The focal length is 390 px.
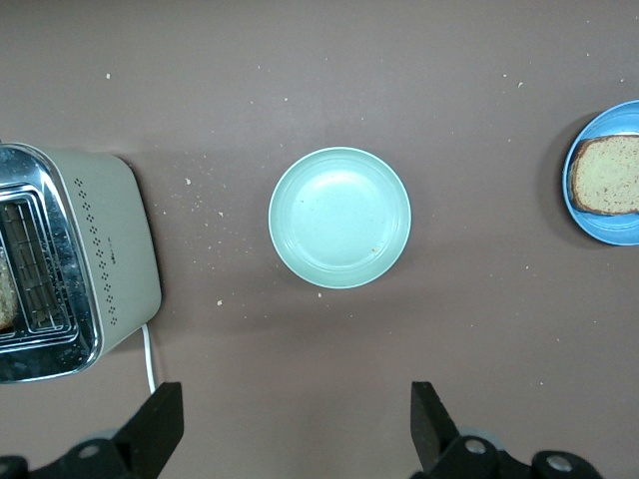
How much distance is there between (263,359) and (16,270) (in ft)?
1.111

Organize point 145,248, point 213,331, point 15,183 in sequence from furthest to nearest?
point 213,331, point 145,248, point 15,183

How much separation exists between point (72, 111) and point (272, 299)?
1.279 feet

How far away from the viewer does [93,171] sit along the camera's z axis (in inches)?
17.54

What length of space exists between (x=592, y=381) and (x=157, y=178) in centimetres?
73.3

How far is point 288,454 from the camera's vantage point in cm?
62.6

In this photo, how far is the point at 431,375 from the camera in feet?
1.975

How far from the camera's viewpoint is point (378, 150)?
54.7 cm

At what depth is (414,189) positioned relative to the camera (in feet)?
1.823

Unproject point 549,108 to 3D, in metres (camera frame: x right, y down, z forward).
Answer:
(0.318, -0.190, 0.537)

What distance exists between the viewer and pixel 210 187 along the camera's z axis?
21.92 inches

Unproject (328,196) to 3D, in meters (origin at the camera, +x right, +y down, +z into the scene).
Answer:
(0.009, -0.068, 0.553)

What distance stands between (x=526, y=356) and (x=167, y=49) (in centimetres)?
69.4

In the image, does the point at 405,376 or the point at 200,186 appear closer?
the point at 200,186

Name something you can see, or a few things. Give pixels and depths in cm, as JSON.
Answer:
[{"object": "mint plate", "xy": [339, 217], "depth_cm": 55.8}]

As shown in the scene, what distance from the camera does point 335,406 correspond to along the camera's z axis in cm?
61.2

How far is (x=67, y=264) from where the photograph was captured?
0.390 metres

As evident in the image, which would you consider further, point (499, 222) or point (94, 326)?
point (499, 222)
